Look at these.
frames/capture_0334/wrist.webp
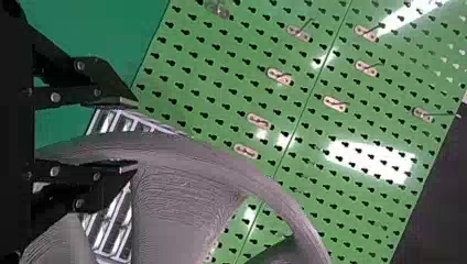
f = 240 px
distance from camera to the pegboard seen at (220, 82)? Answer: approximately 70.3 cm
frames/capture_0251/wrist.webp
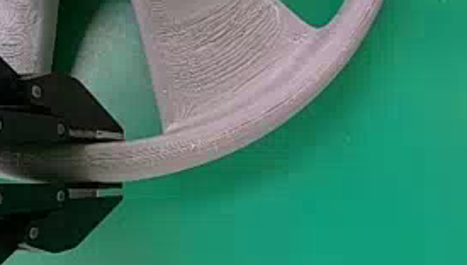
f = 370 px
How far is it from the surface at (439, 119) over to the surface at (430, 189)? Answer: approximately 4.6 cm
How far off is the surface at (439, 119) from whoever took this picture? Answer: approximately 22.5 cm
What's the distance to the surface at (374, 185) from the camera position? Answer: approximately 21.4 cm
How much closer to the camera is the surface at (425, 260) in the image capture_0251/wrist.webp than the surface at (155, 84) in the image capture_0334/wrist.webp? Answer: 47.1 cm
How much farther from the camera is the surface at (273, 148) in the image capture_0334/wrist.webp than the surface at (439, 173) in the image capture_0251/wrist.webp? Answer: 50.7 cm
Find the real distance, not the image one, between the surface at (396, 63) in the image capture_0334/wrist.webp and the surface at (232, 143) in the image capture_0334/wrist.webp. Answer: approximately 59.1 cm
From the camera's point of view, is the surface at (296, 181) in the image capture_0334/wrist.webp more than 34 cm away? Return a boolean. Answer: true
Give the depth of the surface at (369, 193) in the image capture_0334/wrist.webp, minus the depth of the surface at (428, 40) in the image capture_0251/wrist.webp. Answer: 53.7 cm
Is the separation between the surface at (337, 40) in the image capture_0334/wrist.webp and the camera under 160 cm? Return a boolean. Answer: true
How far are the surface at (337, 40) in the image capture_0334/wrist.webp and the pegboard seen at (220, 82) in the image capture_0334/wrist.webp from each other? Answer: approximately 39.1 cm
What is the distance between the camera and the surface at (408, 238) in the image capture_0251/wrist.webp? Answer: approximately 21.3 cm
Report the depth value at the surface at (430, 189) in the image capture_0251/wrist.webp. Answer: approximately 21.8 cm
